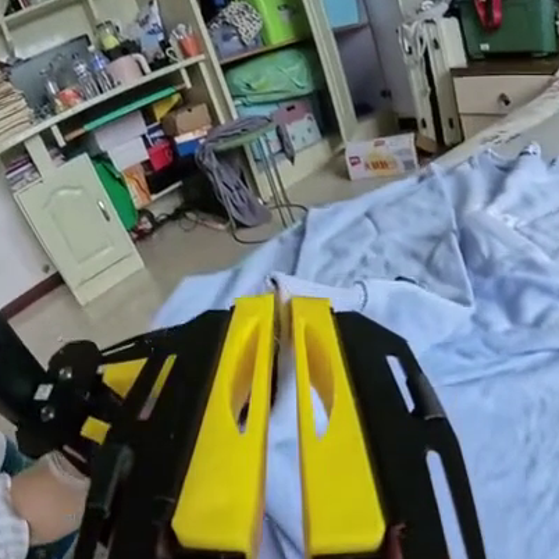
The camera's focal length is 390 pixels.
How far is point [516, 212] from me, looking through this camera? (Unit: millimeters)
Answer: approximately 650 mm
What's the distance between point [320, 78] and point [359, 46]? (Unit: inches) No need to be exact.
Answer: approximately 28 in
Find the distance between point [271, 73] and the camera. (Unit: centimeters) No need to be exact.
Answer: approximately 293 cm
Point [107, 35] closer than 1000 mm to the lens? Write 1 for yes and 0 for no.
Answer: 0
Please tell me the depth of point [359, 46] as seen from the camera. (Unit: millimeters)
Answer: approximately 3351 mm
